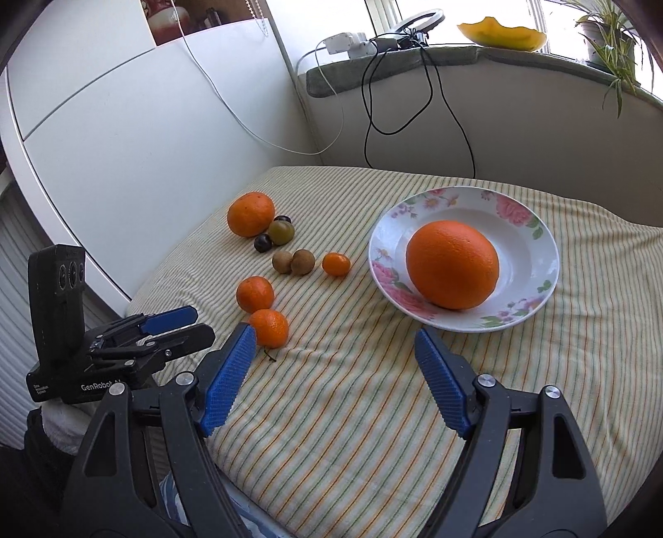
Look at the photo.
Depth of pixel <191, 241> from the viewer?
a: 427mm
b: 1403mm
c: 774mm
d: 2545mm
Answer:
a
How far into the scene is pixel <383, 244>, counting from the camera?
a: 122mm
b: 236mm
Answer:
b
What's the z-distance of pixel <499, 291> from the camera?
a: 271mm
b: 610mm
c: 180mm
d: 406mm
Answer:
c
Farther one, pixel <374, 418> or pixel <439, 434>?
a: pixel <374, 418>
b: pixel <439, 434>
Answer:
a
